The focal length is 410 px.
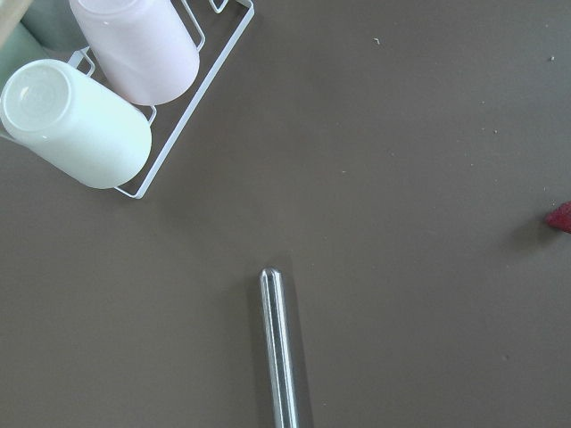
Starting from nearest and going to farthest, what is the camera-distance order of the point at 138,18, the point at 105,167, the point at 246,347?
the point at 138,18, the point at 105,167, the point at 246,347

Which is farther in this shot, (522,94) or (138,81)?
(522,94)

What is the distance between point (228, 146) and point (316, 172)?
0.09 metres

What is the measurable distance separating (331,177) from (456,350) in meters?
0.20

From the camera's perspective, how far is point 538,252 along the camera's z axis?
401mm

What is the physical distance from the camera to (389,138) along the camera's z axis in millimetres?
414

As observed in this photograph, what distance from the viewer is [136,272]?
0.41 meters

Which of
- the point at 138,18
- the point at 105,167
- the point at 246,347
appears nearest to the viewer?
the point at 138,18

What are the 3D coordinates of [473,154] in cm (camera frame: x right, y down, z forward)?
(18.5, -6.1, 41.1)

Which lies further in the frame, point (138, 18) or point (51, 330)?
point (51, 330)

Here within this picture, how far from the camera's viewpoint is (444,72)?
41.8cm

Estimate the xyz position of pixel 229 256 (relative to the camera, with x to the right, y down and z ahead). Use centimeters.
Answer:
(-5.5, 3.9, 40.8)

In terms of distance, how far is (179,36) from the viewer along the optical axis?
0.996ft

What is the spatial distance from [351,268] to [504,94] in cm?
23.3

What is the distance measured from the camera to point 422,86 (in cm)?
41.7

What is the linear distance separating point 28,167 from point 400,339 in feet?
1.34

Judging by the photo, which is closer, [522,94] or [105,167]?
[105,167]

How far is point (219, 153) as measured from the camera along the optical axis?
1.368 feet

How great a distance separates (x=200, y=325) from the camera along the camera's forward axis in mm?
403

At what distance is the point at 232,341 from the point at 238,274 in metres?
0.07

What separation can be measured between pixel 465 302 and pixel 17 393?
444 mm

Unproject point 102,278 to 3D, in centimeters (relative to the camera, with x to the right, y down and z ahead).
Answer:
(-18.1, 6.1, 40.9)

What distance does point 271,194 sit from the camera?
412 mm
